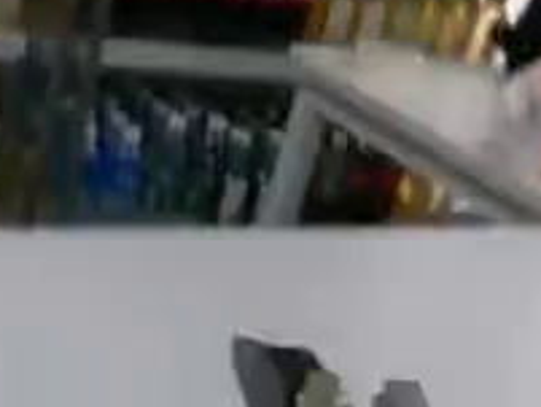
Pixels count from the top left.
further back: point (20, 20) or point (219, 206) ... Point (219, 206).
point (211, 106) distance from viewpoint ... 168 centimeters.
point (343, 98) distance to camera ... 134 centimeters.
depth reading for point (232, 68) ... 153 centimeters.
